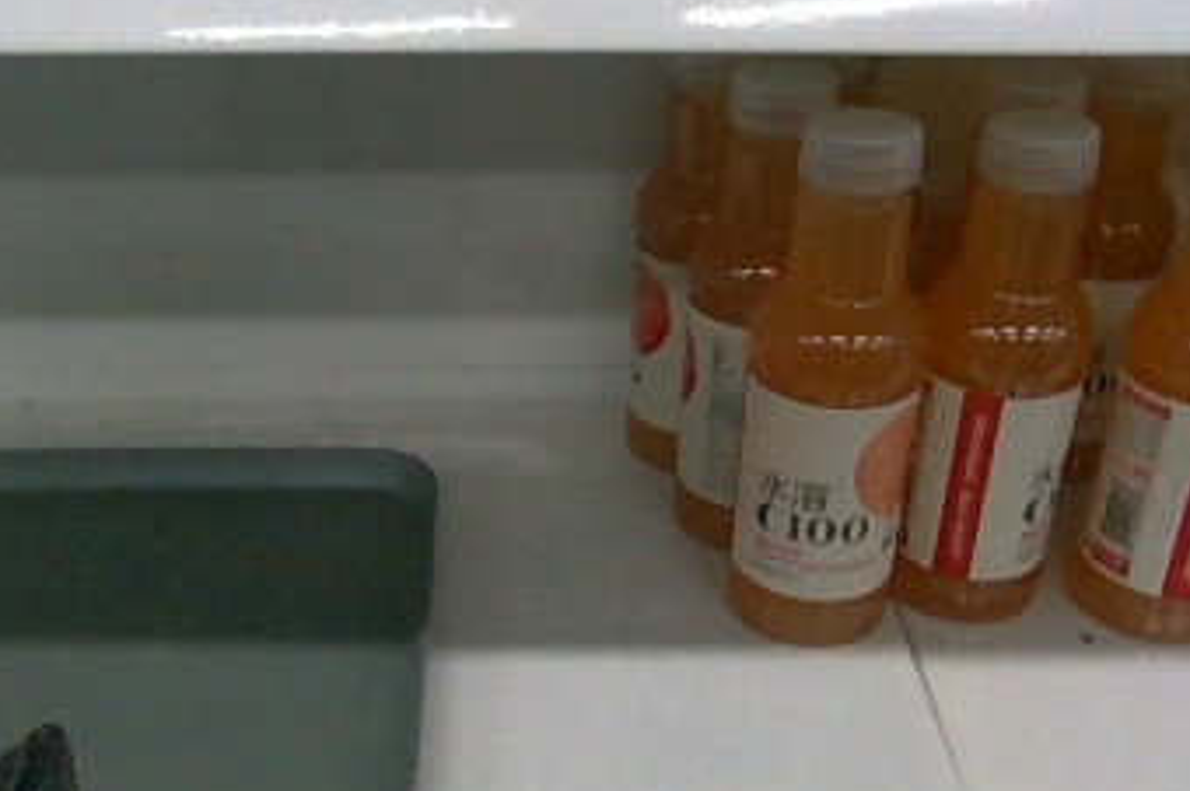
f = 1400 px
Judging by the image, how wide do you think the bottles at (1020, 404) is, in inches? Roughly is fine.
2 inches
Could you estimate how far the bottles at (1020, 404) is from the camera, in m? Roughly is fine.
0.50 metres
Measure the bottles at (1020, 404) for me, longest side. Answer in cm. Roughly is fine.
20 centimetres
